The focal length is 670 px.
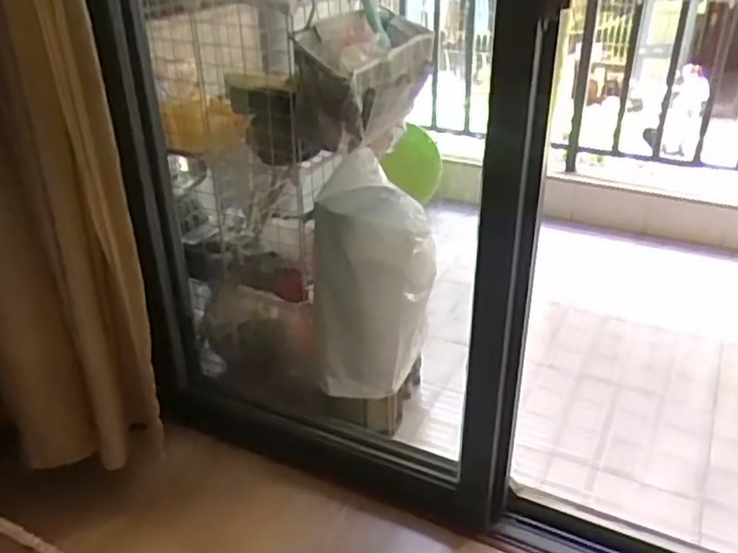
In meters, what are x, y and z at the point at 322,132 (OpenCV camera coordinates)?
(-0.083, -0.258, 1.206)

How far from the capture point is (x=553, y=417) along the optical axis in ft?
5.213

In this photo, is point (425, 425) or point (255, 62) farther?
point (425, 425)

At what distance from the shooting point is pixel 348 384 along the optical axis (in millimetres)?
1465

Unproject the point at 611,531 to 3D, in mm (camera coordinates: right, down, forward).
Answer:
(443, 467, 1231)

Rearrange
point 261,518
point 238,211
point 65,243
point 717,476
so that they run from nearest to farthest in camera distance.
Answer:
point 65,243 < point 261,518 < point 717,476 < point 238,211

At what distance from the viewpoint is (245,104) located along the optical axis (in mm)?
1389

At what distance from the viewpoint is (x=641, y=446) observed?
1.509 meters

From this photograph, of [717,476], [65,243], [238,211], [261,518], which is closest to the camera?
[65,243]

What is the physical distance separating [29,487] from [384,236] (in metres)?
0.804

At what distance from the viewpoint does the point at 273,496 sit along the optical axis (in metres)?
1.275

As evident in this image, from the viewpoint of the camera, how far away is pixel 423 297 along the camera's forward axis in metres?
1.343

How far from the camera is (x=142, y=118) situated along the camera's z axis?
3.977 ft

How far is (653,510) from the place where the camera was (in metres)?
1.388

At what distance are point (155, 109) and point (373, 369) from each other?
69.9 cm

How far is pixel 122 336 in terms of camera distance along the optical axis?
1.185m

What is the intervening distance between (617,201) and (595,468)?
1009 millimetres

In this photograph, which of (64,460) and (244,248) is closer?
(64,460)

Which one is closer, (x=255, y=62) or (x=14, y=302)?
(x=14, y=302)

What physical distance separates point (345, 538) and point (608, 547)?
1.550ft

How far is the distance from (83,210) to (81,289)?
0.457 ft

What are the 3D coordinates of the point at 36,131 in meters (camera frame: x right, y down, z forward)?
(-0.493, -0.215, 0.999)

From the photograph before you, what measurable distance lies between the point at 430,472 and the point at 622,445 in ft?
1.644
